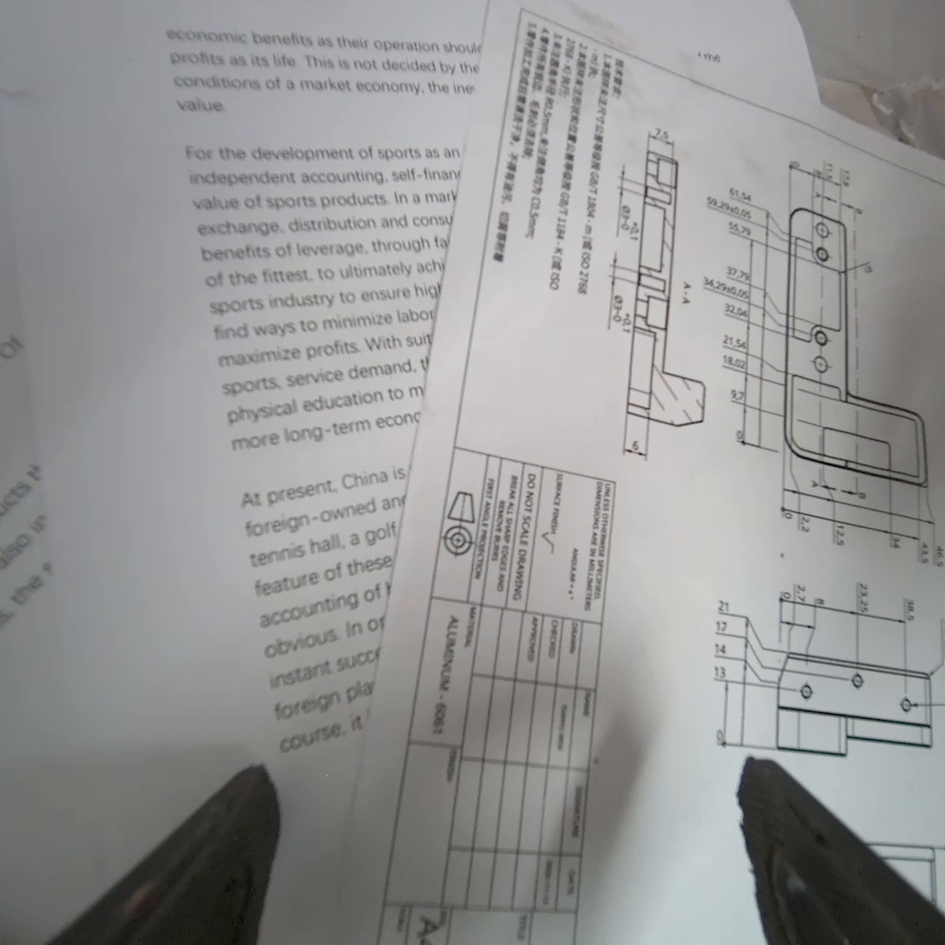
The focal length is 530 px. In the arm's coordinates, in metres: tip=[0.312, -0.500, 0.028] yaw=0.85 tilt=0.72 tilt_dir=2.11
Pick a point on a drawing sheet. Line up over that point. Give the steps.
Drawing sheet: at (850, 506)
Going straight down, the gripper lands at: (486, 782)
Gap right in the image ≈ 0.099 m
Gap up in the image ≈ 0.057 m
Image right, in the arm's axes = (cos(yaw), sin(yaw)) = (cos(0.85), sin(0.85)) = (0.660, 0.751)
Image up, in the arm's axes = (-sin(yaw), cos(yaw)) = (-0.751, 0.660)
Move = gap right × image right + gap up × image up = 0.099 × (0.660, 0.751) + 0.057 × (-0.751, 0.660) = (0.023, 0.112) m
Target = tip + move = (0.312, -0.500) + (0.023, 0.112) = (0.335, -0.388) m
Distance to move = √(0.023² + 0.112²) = 0.114 m
Lined up before the move (within 0.02 m)? 0.114 ≥ 0.02, so no
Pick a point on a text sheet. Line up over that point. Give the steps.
Text sheet: at (302, 286)
Going straight down, the gripper lands at: (486, 782)
Gap right in the image ≈ -0.042 m
Gap up in the image ≈ 0.093 m
Image right, in the arm's axes = (cos(yaw), sin(yaw)) = (cos(0.85), sin(0.85)) = (0.660, 0.751)
Image up, in the arm's axes = (-sin(yaw), cos(yaw)) = (-0.751, 0.660)
Move = gap right × image right + gap up × image up = -0.042 × (0.660, 0.751) + 0.093 × (-0.751, 0.660) = (-0.098, 0.030) m
Target = tip + move = (0.312, -0.500) + (-0.098, 0.030) = (0.214, -0.470) m
Distance to move = √((-0.098)² + 0.030²) = 0.102 m
Lined up before the move (within 0.02 m)? 0.102 ≥ 0.02, so no
